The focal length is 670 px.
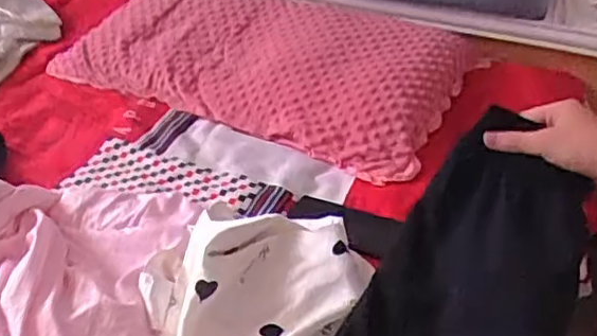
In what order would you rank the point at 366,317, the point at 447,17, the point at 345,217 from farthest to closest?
the point at 447,17 > the point at 345,217 > the point at 366,317

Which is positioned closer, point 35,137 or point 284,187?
point 284,187

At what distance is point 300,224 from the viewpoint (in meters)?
0.869

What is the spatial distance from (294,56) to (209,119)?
0.581 ft

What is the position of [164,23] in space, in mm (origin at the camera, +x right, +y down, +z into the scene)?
(-257, -276, 1278)

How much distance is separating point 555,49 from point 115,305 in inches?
34.39

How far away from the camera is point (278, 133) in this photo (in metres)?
1.054

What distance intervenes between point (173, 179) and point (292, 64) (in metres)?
0.280

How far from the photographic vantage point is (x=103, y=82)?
118.9 centimetres

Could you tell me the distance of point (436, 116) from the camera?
1.035 metres

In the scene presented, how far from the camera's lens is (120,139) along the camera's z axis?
106.5cm

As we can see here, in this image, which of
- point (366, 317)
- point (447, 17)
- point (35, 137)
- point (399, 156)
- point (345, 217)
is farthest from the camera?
point (447, 17)

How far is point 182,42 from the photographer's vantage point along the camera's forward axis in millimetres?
1221

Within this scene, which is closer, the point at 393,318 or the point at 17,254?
the point at 393,318

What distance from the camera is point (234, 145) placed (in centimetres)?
104.0

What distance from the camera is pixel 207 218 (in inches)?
31.84

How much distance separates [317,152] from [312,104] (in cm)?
8.6

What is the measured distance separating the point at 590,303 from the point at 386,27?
1.903ft

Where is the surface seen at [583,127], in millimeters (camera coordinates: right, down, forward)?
(259, -37, 618)

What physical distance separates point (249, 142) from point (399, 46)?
296 millimetres

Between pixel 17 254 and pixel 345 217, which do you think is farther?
pixel 345 217

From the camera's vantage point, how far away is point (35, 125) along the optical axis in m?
1.104

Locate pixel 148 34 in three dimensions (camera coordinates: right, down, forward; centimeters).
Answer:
(-28.4, -25.3, 126.5)
